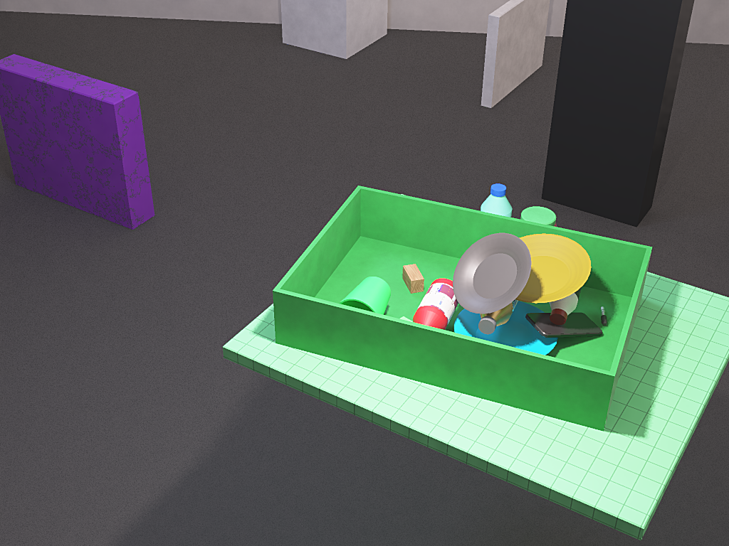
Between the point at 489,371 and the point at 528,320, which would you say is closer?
the point at 489,371

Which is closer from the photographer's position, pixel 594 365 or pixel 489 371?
pixel 489 371

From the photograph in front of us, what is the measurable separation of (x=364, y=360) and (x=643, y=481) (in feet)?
1.680

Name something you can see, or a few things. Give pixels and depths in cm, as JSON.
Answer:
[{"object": "phone", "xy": [569, 329], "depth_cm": 178.2}]

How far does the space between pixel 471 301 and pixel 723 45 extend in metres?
3.746

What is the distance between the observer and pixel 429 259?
2.015 metres

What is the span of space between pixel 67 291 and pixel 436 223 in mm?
1617

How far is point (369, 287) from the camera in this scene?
180.0 cm

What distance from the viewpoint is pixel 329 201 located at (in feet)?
11.936

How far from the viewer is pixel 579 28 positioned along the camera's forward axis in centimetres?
325.0

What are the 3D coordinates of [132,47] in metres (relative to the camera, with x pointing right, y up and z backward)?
(-1.144, 1.116, -4.832)

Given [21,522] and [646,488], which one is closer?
[646,488]

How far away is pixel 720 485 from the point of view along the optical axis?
2.502 m

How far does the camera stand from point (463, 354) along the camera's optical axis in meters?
1.638

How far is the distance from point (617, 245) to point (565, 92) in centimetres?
164.7

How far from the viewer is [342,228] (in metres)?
1.966

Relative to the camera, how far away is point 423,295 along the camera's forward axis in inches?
75.34

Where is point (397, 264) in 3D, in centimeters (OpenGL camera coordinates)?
(6.8, 1.8, -200.1)
